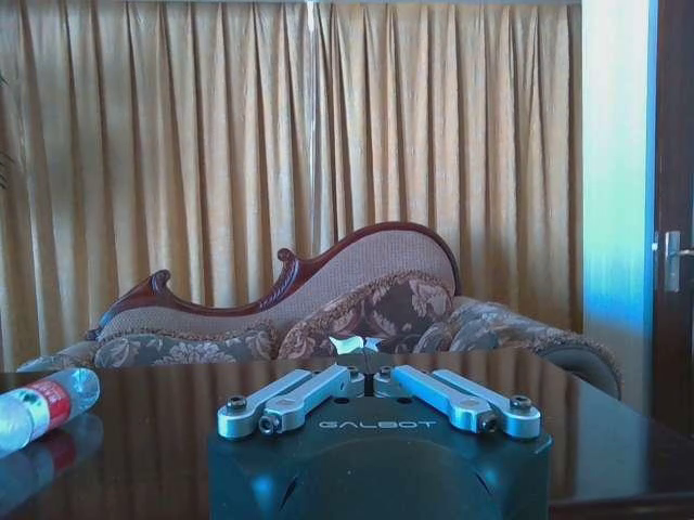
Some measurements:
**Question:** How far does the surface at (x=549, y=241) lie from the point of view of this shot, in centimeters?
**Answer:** Somewhere near 262.2 cm.

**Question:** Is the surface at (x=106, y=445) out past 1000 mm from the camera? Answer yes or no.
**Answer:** no

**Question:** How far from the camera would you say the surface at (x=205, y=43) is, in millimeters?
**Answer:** The depth is 2374 mm.

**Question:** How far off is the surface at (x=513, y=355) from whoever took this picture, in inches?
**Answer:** I'd say 30.6 in.

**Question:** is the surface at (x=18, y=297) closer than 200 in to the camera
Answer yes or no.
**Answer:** yes

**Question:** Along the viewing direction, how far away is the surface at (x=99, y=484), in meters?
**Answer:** Close to 0.407 m.

